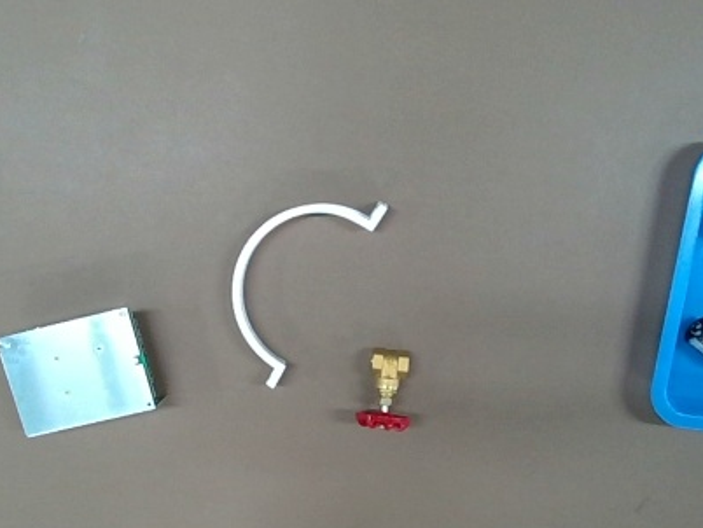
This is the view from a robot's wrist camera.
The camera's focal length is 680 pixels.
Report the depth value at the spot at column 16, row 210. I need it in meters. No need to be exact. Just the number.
0.63
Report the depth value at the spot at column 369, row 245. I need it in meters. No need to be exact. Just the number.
0.64
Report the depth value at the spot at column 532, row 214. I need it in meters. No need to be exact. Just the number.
0.64
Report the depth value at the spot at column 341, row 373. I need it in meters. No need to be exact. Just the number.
0.65
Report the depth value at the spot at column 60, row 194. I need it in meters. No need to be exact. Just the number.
0.63
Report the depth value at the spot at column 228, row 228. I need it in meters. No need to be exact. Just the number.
0.63
